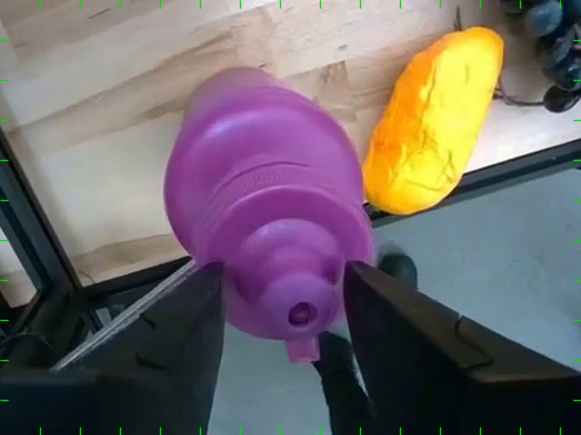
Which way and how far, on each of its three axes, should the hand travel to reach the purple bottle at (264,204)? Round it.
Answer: Left: 0.01 metres, up: 0.02 metres and forward: 0.00 metres.
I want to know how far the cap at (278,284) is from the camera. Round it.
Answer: 0.10 metres.
